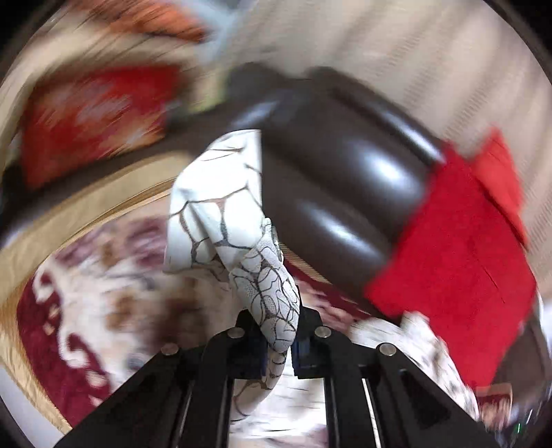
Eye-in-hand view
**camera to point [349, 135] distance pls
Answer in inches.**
20.6 in.

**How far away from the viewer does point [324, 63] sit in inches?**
24.4 in.

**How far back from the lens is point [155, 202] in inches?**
14.1 in.

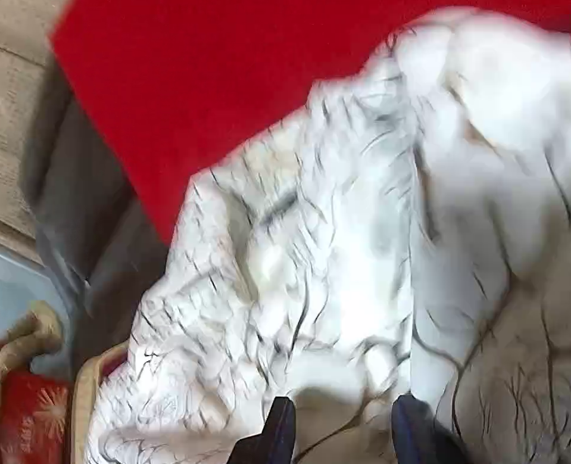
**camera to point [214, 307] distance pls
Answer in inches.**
11.9 in.

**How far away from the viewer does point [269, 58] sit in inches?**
14.2 in.

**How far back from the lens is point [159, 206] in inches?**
19.8 in.

